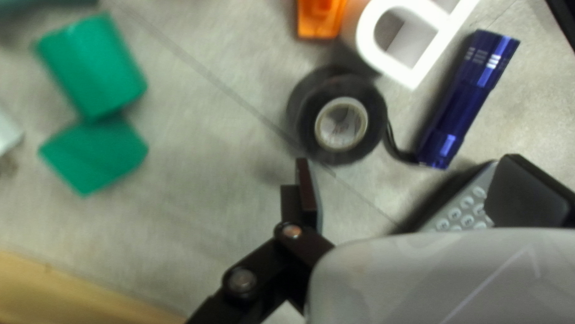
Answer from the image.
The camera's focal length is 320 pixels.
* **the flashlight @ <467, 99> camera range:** 20.3 centimetres.
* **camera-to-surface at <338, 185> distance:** 25.2 centimetres.
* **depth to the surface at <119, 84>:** 16.9 centimetres.
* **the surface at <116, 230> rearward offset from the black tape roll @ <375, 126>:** 5.6 centimetres.
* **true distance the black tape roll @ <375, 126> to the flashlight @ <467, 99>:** 6.3 centimetres.
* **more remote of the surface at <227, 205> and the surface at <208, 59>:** The surface at <227, 205>.
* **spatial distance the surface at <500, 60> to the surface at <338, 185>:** 13.1 centimetres.
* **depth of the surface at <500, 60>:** 18.9 centimetres.
